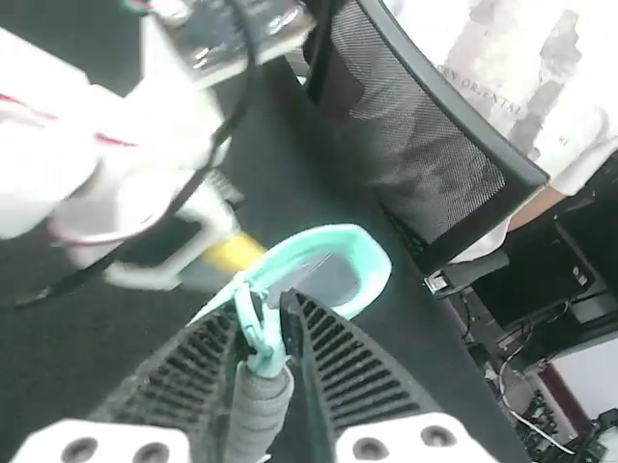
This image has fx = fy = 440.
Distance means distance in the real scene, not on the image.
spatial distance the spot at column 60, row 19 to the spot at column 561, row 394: 1841mm.
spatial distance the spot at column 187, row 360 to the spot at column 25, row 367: 280mm.
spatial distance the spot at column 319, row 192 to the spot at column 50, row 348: 330mm.
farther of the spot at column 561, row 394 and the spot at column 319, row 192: The spot at column 561, row 394.
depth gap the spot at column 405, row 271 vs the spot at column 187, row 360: 443mm.
